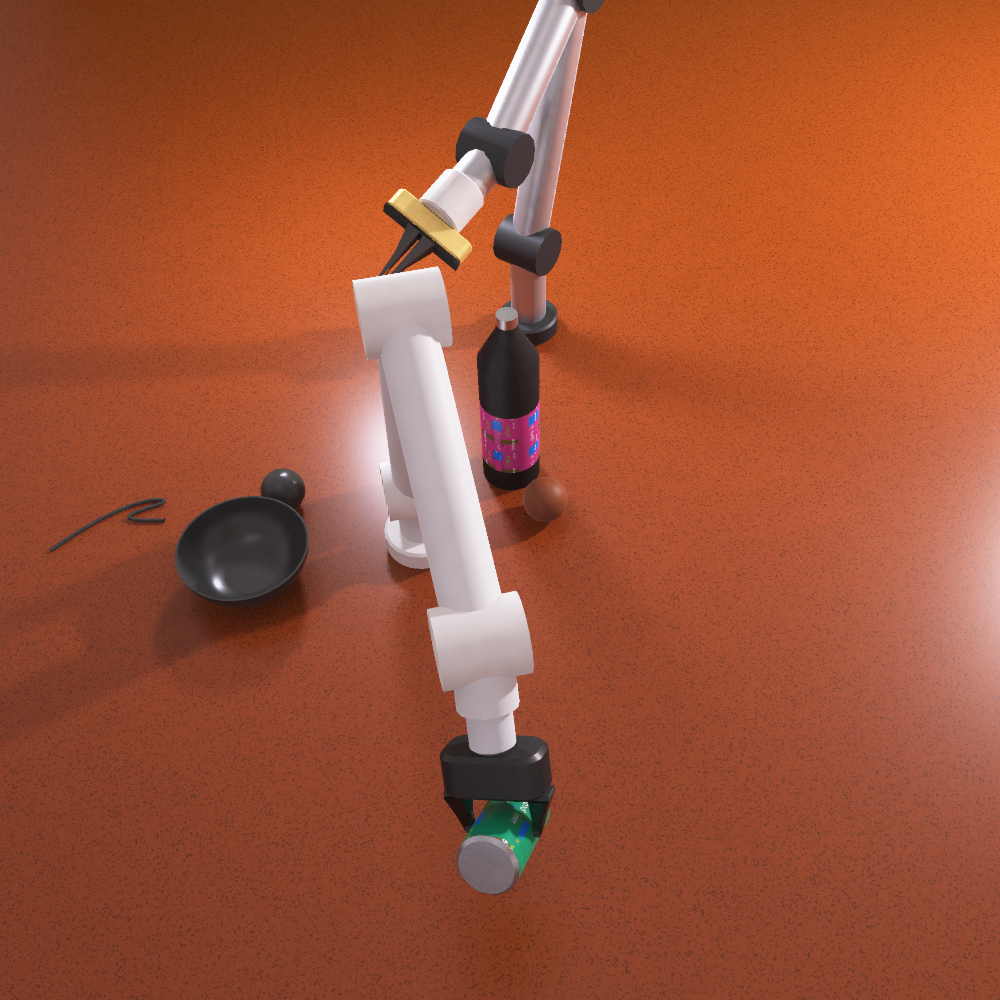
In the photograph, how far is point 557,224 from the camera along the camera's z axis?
83.42 inches

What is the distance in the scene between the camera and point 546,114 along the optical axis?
163.8 centimetres

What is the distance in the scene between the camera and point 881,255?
6.649 ft

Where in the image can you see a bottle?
(509, 404)

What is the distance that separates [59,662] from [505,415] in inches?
27.75

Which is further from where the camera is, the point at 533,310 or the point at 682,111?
the point at 682,111

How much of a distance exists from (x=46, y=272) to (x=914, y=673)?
167.6 centimetres

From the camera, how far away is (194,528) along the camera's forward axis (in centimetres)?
157.7

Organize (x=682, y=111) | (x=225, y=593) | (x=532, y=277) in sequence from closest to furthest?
1. (x=225, y=593)
2. (x=532, y=277)
3. (x=682, y=111)

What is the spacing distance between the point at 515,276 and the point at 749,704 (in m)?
0.805

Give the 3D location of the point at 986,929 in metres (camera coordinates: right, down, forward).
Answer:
(0.549, 0.484, 1.229)

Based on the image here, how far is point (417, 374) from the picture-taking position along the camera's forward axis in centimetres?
109.8

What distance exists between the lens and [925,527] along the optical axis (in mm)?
1606

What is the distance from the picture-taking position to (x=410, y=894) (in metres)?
1.274

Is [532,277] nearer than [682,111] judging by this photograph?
Yes

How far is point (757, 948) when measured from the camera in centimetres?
122.3

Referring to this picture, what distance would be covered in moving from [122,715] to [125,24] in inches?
78.41

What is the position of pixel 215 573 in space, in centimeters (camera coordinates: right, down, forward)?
(-41.3, 10.7, 158.1)
